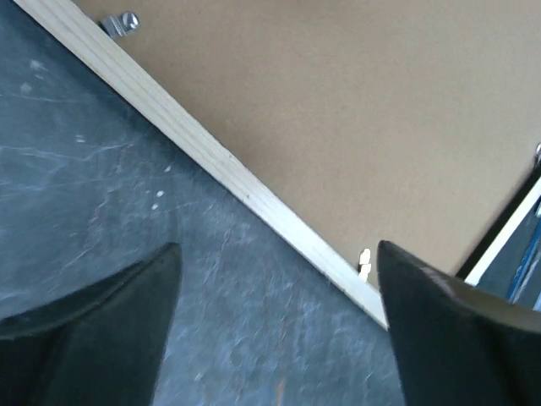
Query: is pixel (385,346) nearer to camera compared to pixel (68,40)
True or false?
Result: False
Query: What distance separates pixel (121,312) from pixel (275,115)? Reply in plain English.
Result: Roughly 13.5 cm.
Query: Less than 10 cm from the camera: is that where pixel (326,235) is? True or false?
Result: False
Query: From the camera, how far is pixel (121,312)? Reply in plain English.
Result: Roughly 9.4 cm.
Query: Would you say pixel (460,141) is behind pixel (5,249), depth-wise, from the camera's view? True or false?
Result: True
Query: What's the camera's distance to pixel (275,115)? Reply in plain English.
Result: Estimated at 19.8 cm.
